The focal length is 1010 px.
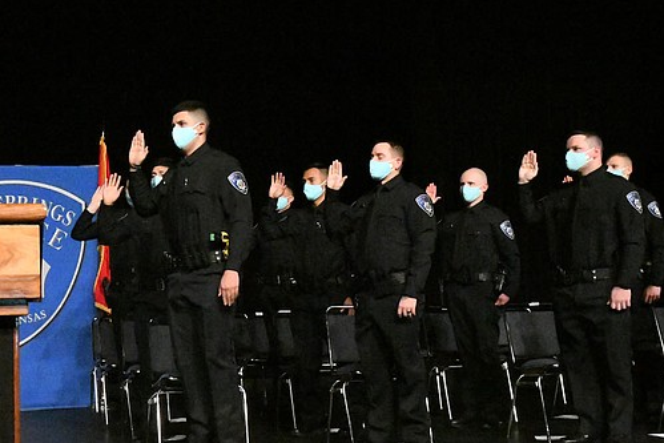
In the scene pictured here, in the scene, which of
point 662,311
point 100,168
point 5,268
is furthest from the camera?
point 100,168

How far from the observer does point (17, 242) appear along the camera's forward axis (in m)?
2.91

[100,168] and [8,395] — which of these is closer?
[8,395]

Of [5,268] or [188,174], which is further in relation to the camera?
[188,174]

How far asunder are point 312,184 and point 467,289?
4.42 feet

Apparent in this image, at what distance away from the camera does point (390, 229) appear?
19.0 ft

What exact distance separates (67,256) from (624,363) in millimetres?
4320

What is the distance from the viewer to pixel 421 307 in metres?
5.88

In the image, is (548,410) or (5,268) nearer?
(5,268)

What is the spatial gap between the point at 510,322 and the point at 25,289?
4440 mm

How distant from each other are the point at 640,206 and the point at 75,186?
4.35 metres

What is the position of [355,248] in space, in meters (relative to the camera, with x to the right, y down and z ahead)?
(0.14, 0.16, 5.95)

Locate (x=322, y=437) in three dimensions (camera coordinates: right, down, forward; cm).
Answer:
(-6, 141, 658)

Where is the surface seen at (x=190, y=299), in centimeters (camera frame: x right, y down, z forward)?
(-73, 41, 520)

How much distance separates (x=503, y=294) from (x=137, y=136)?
327cm

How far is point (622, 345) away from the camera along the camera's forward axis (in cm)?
595

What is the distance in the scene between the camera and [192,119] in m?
5.35

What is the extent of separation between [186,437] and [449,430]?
1911 mm

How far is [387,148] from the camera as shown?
5936 millimetres

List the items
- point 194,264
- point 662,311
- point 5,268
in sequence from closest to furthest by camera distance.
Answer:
point 5,268 < point 194,264 < point 662,311

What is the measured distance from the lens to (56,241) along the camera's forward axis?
7865mm

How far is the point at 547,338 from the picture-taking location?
22.9 ft

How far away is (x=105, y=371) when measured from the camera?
7.38 metres
